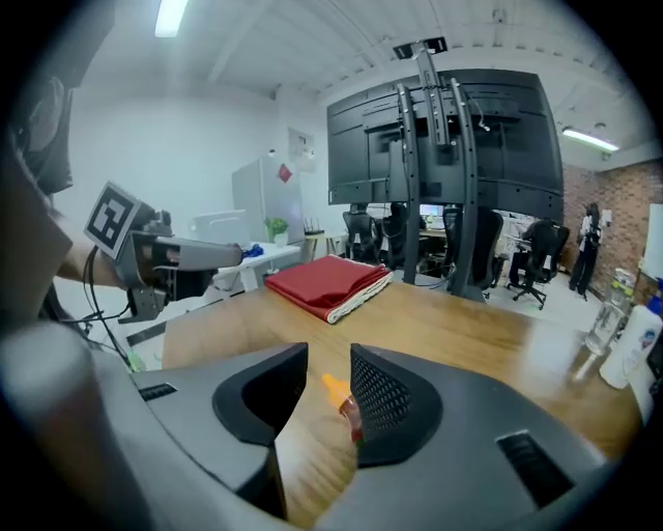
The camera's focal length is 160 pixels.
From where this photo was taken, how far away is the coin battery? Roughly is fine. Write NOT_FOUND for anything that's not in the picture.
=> NOT_FOUND
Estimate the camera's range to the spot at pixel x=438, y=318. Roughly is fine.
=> Roughly 28 centimeters.
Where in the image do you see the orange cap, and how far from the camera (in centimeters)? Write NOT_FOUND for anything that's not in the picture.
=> x=334, y=389, 16 centimeters
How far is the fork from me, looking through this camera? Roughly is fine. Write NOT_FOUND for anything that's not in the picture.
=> NOT_FOUND
